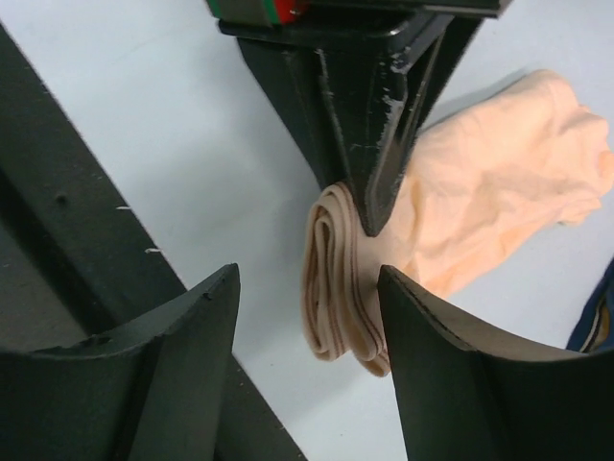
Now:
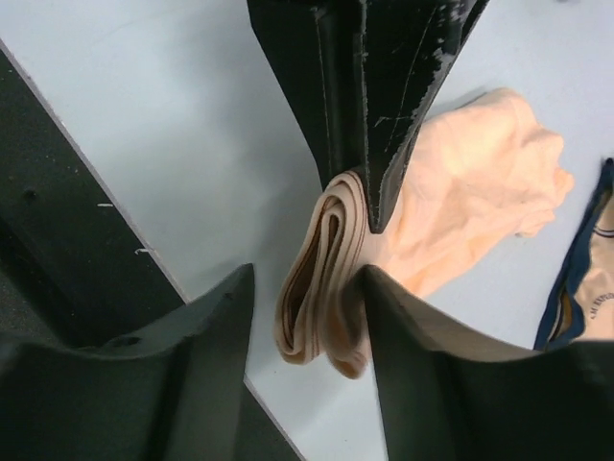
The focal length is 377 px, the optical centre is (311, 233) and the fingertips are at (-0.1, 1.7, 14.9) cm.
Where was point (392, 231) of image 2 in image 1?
[407, 232]
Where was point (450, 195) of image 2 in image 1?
[480, 189]
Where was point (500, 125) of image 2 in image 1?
[535, 113]
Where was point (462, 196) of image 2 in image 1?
[493, 190]
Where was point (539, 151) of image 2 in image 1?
[579, 137]
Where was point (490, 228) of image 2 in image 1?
[523, 221]
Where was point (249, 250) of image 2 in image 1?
[266, 249]
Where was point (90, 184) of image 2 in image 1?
[110, 190]
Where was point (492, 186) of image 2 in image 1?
[526, 178]
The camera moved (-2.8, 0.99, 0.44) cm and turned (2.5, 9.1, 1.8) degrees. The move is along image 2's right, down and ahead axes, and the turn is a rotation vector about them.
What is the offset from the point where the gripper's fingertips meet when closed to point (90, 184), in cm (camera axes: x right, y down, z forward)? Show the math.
Match in image 1: (110, 190)
Lens distortion: small
Corrected for the turn = (110, 190) rotated by (-2.5, -9.1, -1.8) degrees = (25, 211)
Disparity in x = 25 - 90 = -65 px
Pixels from centre = 25 - 311 = -286 px
Depth = (focal length · move right - pixels from centre · move ahead) / disparity = (377 · (-2.8) - (-286) · 0.44) / (-65) = (-1055.6 - (-125.84)) / (-65) = -929.76 / (-65) = 14.3 cm
Right of the camera = (x - centre x) · depth / focal length = (90 - 311) · 14.3 / 377 = -8.4 cm
Down from the camera = (y - centre y) · depth / focal length = (184 - 233) · 14.3 / 377 = -1.9 cm
From the fingertips = (right, down, depth) - fingertips = (-8.4, -1.9, 14.3) - (-0.1, 1.7, 14.9) = (-8.3, -3.6, -0.6) cm
Between the fingers? no
